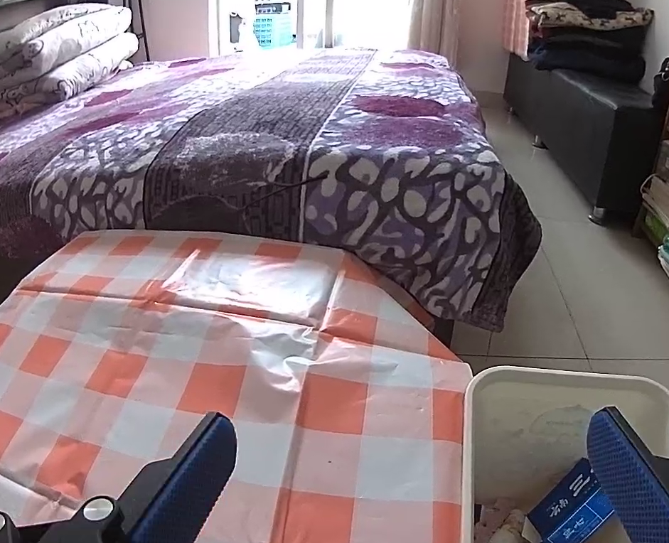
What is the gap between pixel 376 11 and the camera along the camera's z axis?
225.4cm

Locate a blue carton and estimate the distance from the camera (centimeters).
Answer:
[571, 510], 37.4 centimeters

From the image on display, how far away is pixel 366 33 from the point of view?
234.0 centimetres

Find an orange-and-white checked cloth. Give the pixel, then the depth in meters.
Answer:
(193, 379), 0.385 meters

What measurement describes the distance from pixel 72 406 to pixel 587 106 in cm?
141.8

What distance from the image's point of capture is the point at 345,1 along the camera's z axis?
2244mm

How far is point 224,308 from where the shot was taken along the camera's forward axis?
455 millimetres

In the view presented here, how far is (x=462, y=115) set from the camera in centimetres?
77.4

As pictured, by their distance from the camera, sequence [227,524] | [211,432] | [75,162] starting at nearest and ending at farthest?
[211,432] → [227,524] → [75,162]

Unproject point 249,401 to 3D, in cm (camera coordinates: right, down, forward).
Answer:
(-7.6, 10.9, 36.1)

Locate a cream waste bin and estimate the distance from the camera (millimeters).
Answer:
[571, 385], 365 millimeters

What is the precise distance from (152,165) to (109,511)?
65.2 cm

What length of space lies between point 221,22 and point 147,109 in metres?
1.878

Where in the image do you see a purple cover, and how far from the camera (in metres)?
(251, 165), 0.607 metres

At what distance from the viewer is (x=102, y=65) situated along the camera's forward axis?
1.551 metres

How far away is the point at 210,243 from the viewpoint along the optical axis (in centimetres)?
58.1

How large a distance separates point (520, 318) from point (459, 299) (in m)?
0.330

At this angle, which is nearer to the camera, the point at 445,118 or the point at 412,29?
the point at 445,118

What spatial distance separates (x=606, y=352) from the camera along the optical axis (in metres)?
0.725

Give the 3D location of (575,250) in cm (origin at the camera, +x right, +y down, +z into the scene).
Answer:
(63.1, -6.2, 103.2)

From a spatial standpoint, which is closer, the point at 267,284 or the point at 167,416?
the point at 167,416
